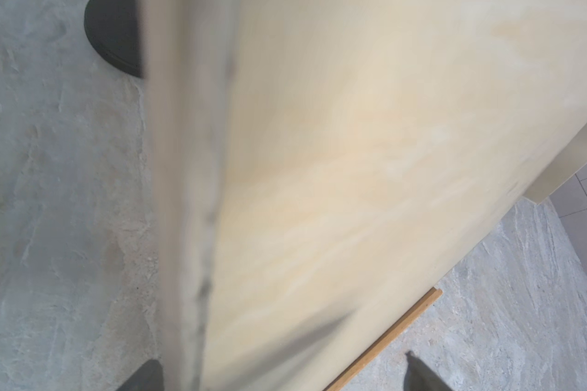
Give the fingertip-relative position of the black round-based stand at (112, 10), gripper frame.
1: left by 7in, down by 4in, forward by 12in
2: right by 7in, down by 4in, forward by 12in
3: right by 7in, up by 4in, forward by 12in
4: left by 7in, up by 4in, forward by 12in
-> 4
